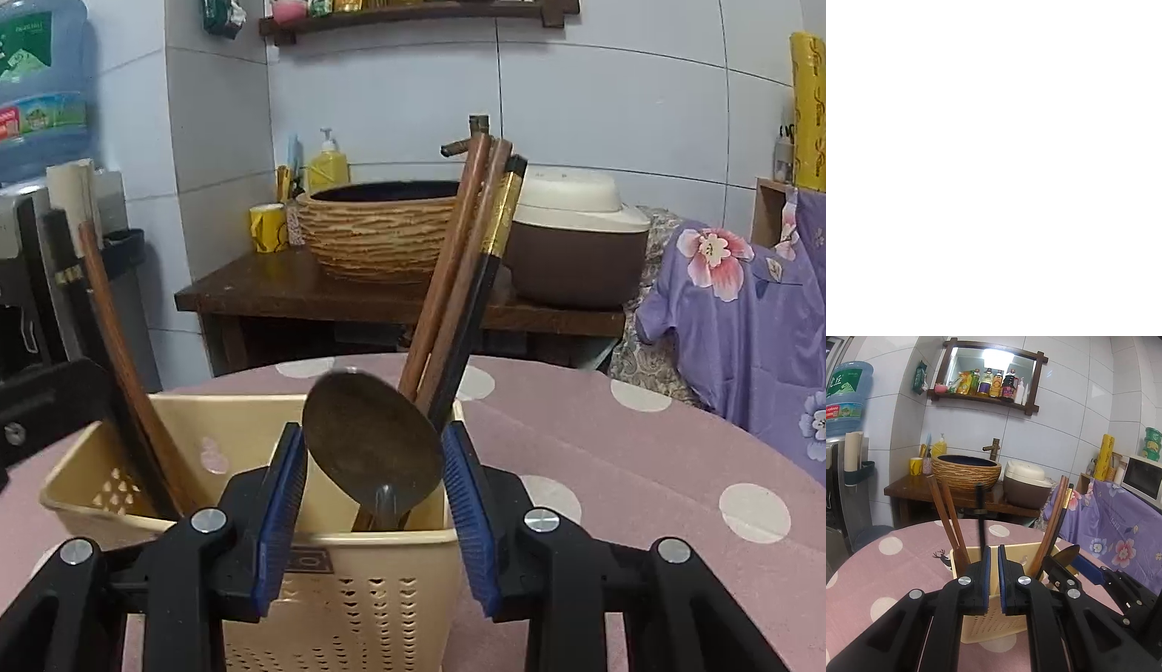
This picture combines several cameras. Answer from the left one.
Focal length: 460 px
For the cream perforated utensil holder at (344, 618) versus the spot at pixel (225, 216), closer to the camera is the cream perforated utensil holder at (344, 618).
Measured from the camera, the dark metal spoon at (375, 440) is 12 centimetres away.
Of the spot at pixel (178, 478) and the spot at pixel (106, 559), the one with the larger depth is the spot at pixel (178, 478).
